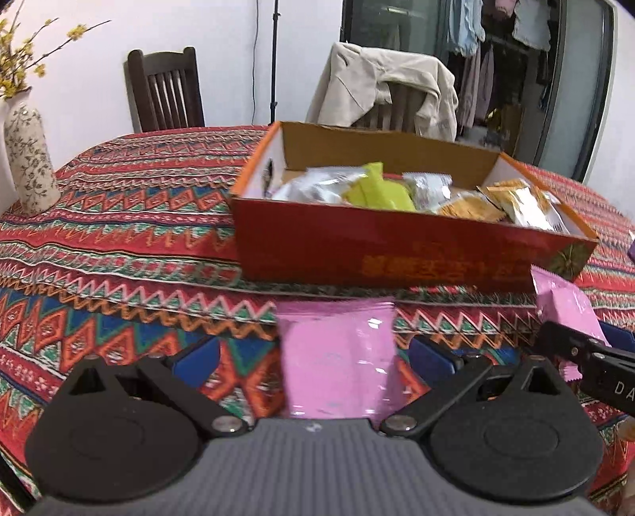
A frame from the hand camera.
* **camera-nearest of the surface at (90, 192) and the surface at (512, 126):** The surface at (90, 192)
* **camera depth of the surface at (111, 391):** 6.3 cm
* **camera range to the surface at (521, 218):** 21.2 cm
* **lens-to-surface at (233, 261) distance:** 23.8 cm
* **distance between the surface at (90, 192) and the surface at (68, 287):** 22.8 cm
